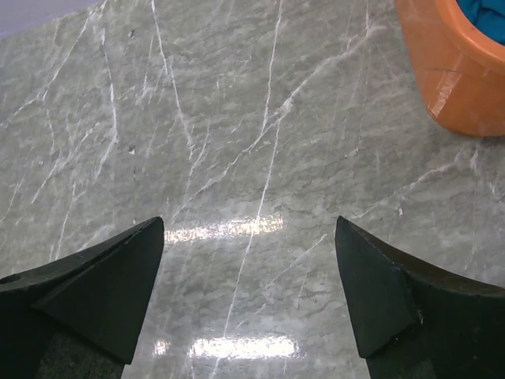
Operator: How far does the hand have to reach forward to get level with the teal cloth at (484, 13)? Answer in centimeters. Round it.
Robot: 26
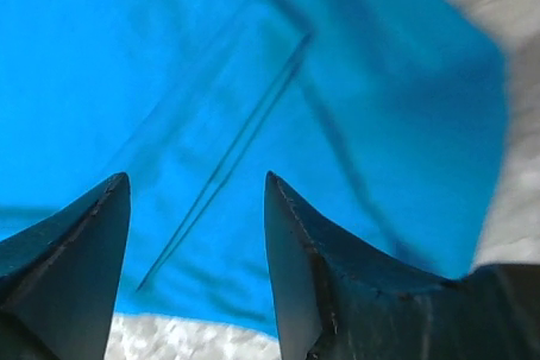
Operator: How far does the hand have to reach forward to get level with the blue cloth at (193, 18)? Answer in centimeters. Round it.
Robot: 10
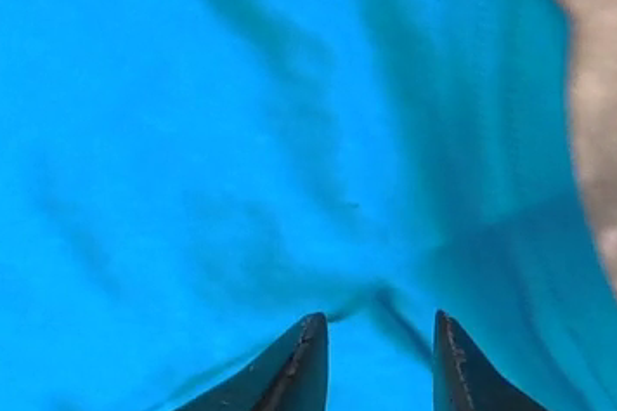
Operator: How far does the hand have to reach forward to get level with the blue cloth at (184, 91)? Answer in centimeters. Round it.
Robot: 7
